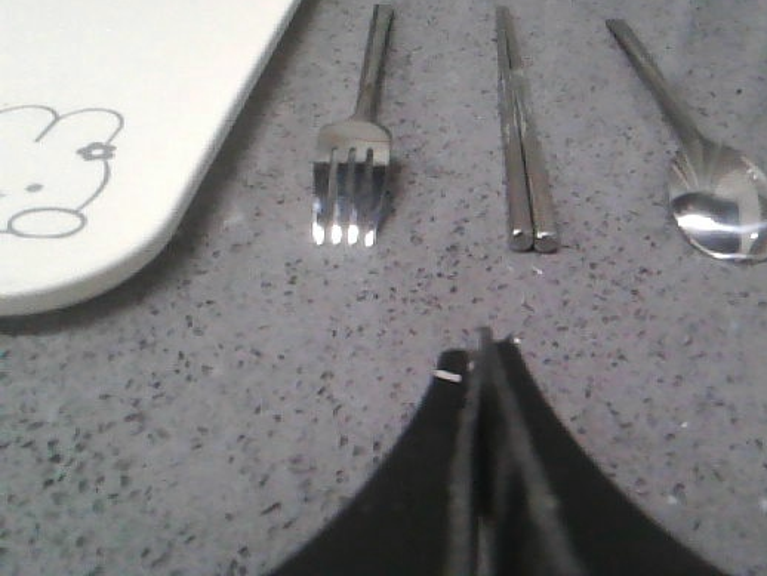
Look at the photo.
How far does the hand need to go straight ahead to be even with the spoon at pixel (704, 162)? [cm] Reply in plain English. Measured along the approach axis, the fingertips are short of the spoon at pixel (704, 162) by 15.4 cm.
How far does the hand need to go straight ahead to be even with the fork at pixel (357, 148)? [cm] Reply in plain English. Measured along the approach axis, the fingertips are short of the fork at pixel (357, 148) by 12.3 cm.
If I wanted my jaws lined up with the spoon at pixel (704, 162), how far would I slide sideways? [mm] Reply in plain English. The lateral offset of the spoon at pixel (704, 162) from the gripper fingertips is 80 mm to the right.
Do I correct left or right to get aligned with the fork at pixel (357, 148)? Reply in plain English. To center on the fork at pixel (357, 148), the arm must translate left.
